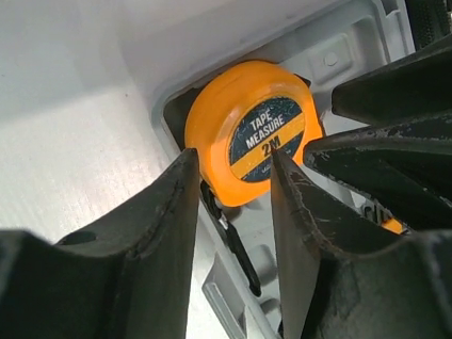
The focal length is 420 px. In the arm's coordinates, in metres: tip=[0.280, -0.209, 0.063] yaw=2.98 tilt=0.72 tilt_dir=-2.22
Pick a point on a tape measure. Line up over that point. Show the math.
Tape measure: pixel (254, 109)
Going straight down, the gripper lands at: (218, 147)
Error right in the image: about 0.015 m
Error up in the image: about 0.014 m
Image right, in the arm's axes = (cos(yaw), sin(yaw)) = (cos(2.98), sin(2.98)) = (-0.987, 0.161)
Image up, in the arm's axes = (-sin(yaw), cos(yaw)) = (-0.161, -0.987)
Move = error right * image right + error up * image up = 0.015 * (-0.987, 0.161) + 0.014 * (-0.161, -0.987) = (-0.017, -0.011) m
Target = tip + move = (0.280, -0.209) + (-0.017, -0.011) = (0.263, -0.220) m
Length of the move = sqrt((-0.017)^2 + (-0.011)^2) = 0.02025 m
Lined up before moving (within 0.02 m)? 0.02025 >= 0.02, so no
